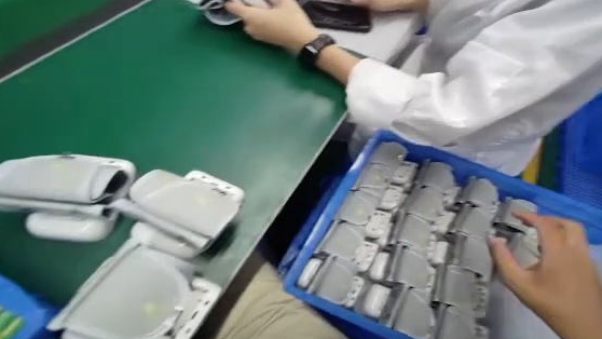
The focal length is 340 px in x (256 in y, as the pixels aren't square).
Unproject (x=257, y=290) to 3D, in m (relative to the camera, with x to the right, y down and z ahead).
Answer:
(-0.055, 0.202, 0.431)

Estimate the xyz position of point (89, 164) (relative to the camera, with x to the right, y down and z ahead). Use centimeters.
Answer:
(-16.4, -0.5, 25.8)

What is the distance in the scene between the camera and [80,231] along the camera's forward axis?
0.282 metres

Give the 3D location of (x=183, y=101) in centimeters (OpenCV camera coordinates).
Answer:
(-17.7, -13.5, 50.3)

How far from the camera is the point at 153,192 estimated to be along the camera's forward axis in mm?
250

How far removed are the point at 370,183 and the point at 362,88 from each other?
0.768 ft

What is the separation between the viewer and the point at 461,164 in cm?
64.6

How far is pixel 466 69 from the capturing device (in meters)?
0.364

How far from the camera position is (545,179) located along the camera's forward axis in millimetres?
1543

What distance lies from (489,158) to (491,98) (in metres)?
0.376

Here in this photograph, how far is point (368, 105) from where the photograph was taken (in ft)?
1.336

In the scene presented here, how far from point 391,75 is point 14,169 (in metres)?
0.385

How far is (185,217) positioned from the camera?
0.246 metres

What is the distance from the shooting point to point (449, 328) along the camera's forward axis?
0.485m

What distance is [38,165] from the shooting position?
0.250m
